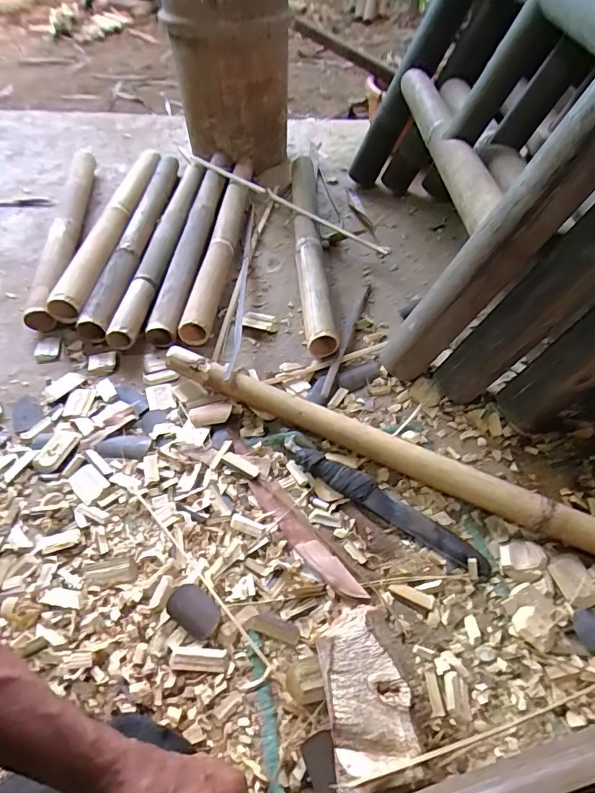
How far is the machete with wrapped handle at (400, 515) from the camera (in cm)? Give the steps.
Endpoints: (286, 440), (490, 573)
Real size: about 29.7 cm
Size in the image = sqrt((490 - 286)^2 + (573 - 440)^2) = 244 px
Focal length: about 460 px
Depth = focal length * real size / size in the image = 460 * 29.7 / 244 = 56.0 cm
